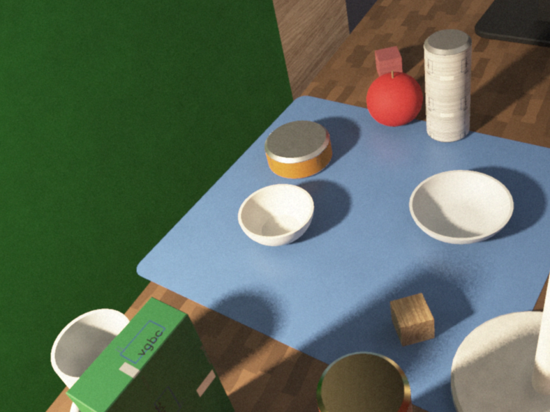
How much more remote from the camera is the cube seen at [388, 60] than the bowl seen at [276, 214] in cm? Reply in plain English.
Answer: 14.7 cm behind.
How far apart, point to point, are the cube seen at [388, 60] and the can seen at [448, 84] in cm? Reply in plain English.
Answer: It's about 18.7 cm.
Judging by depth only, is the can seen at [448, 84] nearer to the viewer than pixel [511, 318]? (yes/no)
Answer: no
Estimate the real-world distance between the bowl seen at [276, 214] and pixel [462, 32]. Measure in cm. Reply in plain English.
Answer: I'd say 30.2 cm.
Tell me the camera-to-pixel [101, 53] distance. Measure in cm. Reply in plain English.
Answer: It's 101.9 cm away.
